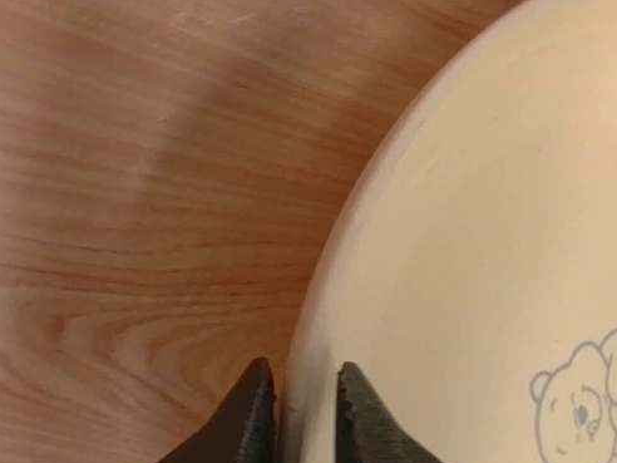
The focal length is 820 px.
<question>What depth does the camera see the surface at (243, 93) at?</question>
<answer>173 millimeters</answer>
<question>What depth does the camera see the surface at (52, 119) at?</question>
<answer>161 millimeters</answer>
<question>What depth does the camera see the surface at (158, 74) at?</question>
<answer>166 millimeters</answer>
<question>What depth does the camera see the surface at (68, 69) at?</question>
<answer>160 millimeters</answer>
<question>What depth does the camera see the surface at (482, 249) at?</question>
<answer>188 millimeters</answer>
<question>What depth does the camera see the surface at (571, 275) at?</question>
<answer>200 millimeters</answer>
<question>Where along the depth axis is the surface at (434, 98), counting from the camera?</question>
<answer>167 millimeters</answer>
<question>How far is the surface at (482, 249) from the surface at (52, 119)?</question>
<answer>98 millimeters</answer>
